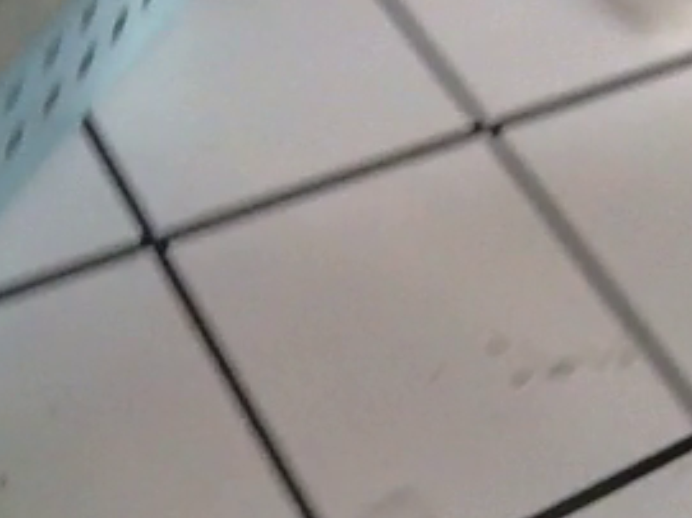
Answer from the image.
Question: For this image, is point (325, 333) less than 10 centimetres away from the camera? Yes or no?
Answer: no

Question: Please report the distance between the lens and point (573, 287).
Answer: About 26.2 centimetres.

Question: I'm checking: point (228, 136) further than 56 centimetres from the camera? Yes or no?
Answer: no

